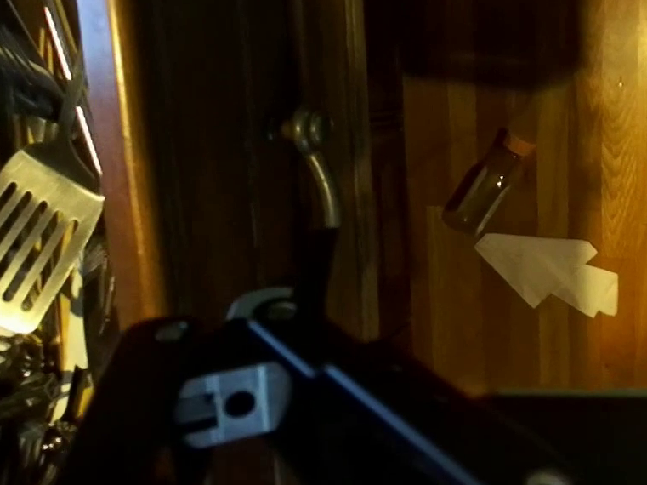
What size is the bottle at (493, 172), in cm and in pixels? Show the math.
Real span ≈ 19.4 cm
Edges: (456, 229), (517, 137)
Span in the image = sqrt((517 - 456)^2 + (229 - 137)^2) = 110 px
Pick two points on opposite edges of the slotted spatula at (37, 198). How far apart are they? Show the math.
Real span ≈ 6.5 cm
Edges: (0, 171), (89, 237)
Span in the image = sqrt((89 - 0)^2 + (237 - 171)^2) = 111 px
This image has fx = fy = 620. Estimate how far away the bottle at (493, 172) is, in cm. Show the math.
Distance = focal length * real span / span in the image = 620 * 19.4 / 110 = 109.3 cm
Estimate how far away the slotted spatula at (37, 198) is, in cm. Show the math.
Distance = focal length * real span / span in the image = 620 * 6.5 / 111 = 36.3 cm
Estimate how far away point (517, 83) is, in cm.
102.9
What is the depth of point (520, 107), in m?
1.03
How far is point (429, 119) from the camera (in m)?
1.11
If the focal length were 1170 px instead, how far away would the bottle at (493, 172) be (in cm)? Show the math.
Distance = focal length * real span / span in the image = 1170 * 19.4 / 110 = 206.3 cm
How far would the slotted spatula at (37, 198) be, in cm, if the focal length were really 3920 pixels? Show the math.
Distance = focal length * real span / span in the image = 3920 * 6.5 / 111 = 229.5 cm
